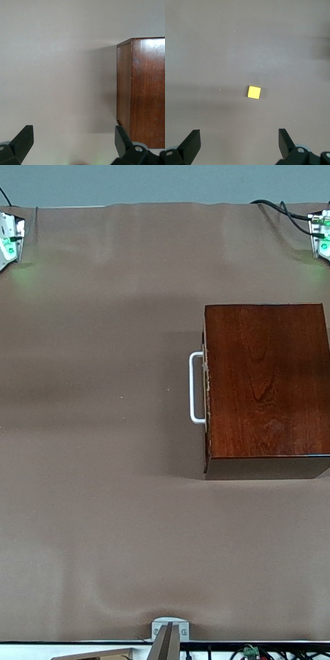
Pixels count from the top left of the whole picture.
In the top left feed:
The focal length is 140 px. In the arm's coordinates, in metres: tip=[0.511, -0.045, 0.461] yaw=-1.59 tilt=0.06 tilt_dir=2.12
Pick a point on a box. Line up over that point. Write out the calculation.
Box: pixel (161, 92)
Spot straight below the gripper: (85, 81)
Offset right in the picture ≈ 0.228 m
Offset up in the picture ≈ -0.008 m
Picture right, in the arm's axes = (cos(yaw), sin(yaw)) = (cos(-1.59), sin(-1.59)) = (-0.019, -1.000)
Picture up, in the arm's axes = (-sin(yaw), cos(yaw)) = (1.000, -0.019)
Move = offset right * picture right + offset up * picture up = 0.228 * (-0.019, -1.000) + (-0.008) * (1.000, -0.019) = (-0.012, -0.228) m
Target = tip + move = (0.511, -0.045) + (-0.012, -0.228) = (0.499, -0.273) m
Length of the move = sqrt((-0.012)^2 + (-0.228)^2) = 0.228 m
Lined up to begin with (within 0.02 m)? 0.228 >= 0.02, so no
